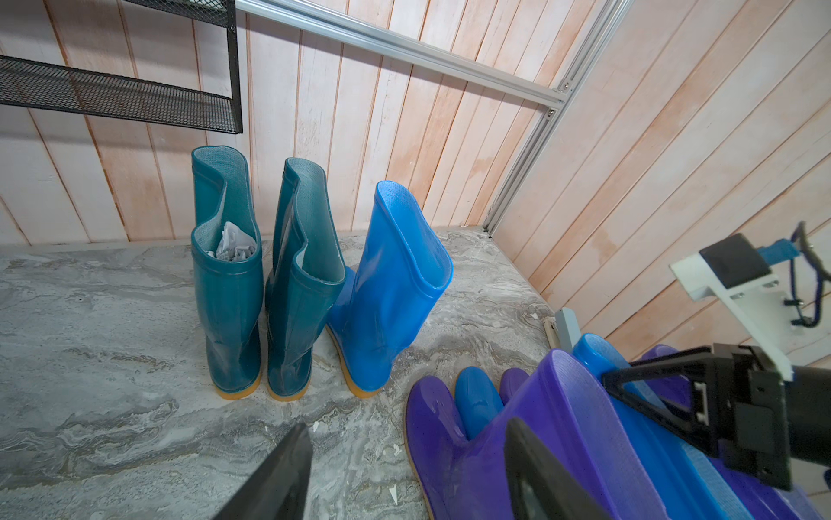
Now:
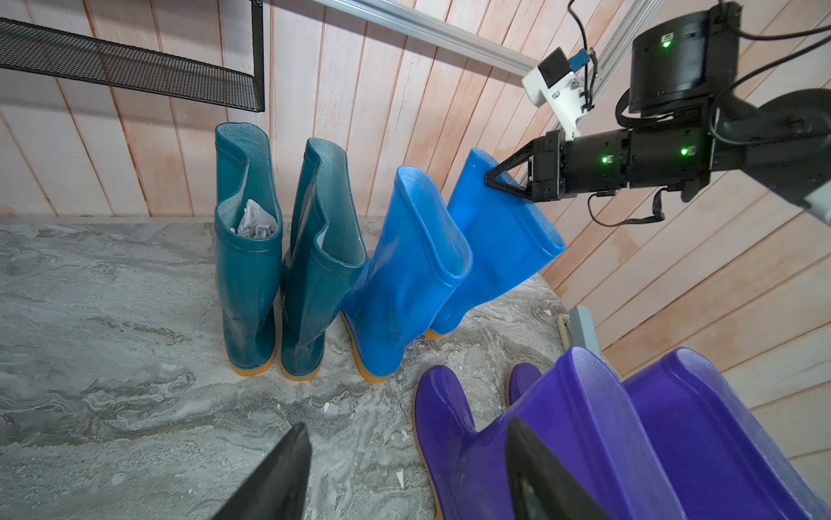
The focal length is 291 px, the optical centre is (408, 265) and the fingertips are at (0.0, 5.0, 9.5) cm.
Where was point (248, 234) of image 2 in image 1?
[227, 256]
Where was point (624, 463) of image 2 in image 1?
[606, 461]
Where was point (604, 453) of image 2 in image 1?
[586, 453]
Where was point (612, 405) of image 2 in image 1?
[593, 405]
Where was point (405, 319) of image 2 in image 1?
[390, 332]
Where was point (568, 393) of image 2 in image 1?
[549, 396]
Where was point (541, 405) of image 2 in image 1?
[526, 409]
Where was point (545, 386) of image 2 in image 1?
[529, 390]
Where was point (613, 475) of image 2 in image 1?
[595, 474]
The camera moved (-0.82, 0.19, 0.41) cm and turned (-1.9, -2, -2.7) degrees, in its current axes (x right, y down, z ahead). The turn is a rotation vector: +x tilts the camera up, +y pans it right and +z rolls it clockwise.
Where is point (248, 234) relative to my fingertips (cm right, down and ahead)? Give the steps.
In image 1: (227, 256)
Lens distortion: small
With the camera's turn undone = (227, 256) rotated by (1.9, 2, 2.7) degrees = (241, 238)
Parallax in x = 241 - 248 = -7 px, too small to triangulate
Estimated depth: about 24.9 cm
Right of the camera: about -13.7 cm
Down from the camera: about -2.5 cm
Offset = (right, down, depth) - fingertips = (-13.7, -2.5, 24.9) - (0.0, 5.0, 9.5) = (-13.7, -7.5, 15.4) cm
Between the fingers? no
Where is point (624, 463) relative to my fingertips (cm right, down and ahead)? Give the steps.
In image 1: (606, 461)
Lens distortion: small
With the camera's turn undone = (606, 461) rotated by (1.9, 2, 2.7) degrees = (607, 461)
Parallax in x = 607 - 624 = -17 px
Pixels from centre = 607 - 408 = 199 px
Depth = (focal length * move right - pixels from centre * move ahead) / parallax = (291 * (-0.82) - 199 * 0.41) / (-17) = (-238.62 - 81.59) / (-17) = -320.21 / (-17) = 18.8 cm
Right of the camera: about 14.0 cm
Down from the camera: about 11.9 cm
Offset = (right, down, depth) - fingertips = (14.0, 11.9, 18.8) - (0.0, 5.0, 9.5) = (14.0, 6.9, 9.3) cm
Between the fingers? no
